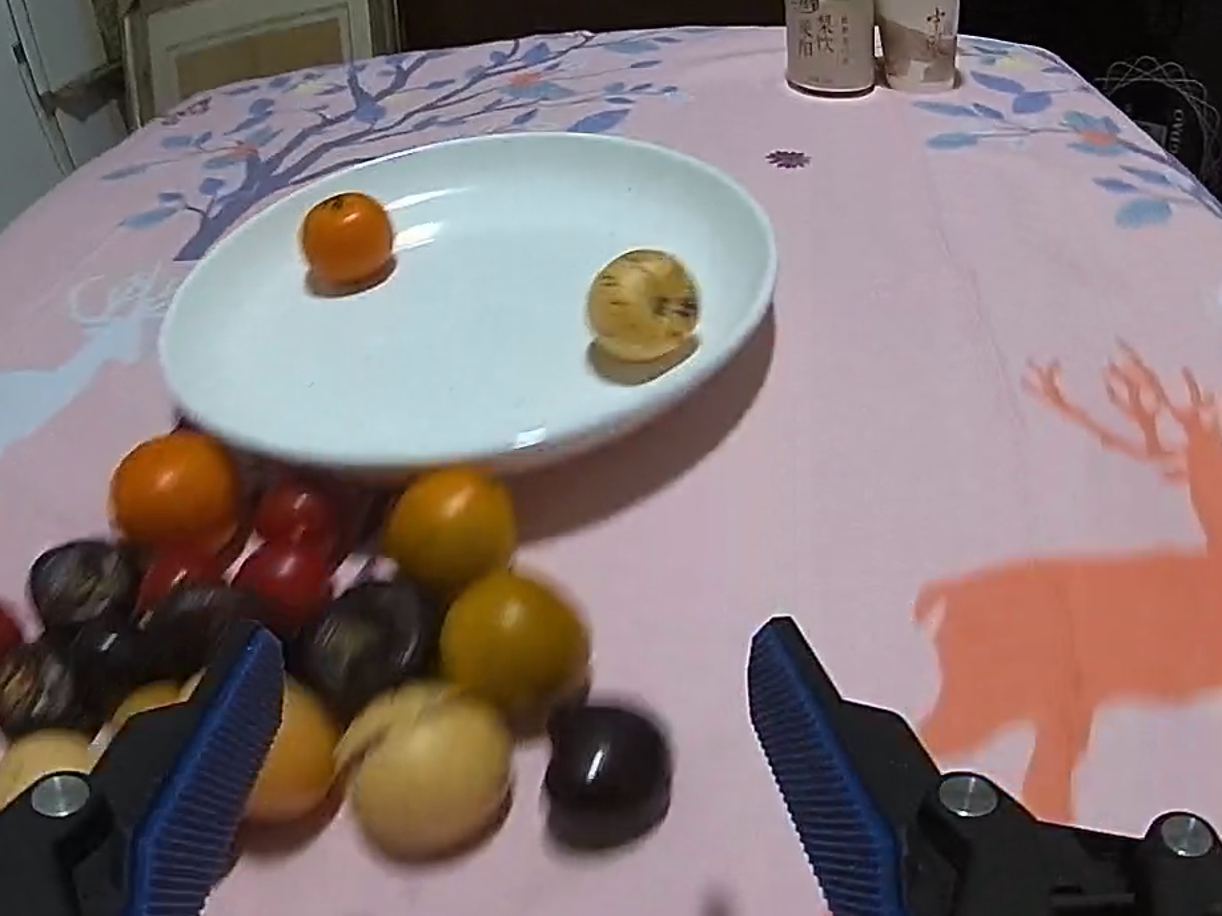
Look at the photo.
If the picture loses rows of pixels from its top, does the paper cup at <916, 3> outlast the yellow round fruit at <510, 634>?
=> no
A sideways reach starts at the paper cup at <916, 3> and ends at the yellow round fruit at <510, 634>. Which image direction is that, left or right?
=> left
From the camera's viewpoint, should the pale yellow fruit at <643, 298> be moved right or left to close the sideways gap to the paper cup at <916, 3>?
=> right
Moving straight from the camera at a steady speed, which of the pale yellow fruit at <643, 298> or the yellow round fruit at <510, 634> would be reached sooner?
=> the yellow round fruit
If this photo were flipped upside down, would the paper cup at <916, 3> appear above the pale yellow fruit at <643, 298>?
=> no
